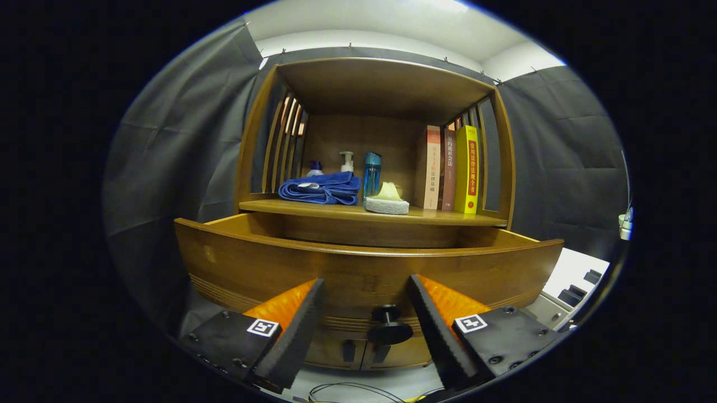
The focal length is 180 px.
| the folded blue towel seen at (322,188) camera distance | 39.6 centimeters |
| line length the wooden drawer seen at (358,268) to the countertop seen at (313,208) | 20.5 centimeters |
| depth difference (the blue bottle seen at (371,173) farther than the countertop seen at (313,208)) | 27.3 centimeters |
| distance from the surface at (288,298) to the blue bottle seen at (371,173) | 53.6 centimeters |
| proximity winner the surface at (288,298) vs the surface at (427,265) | the surface at (288,298) |
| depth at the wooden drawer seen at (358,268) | 14.5 centimeters |
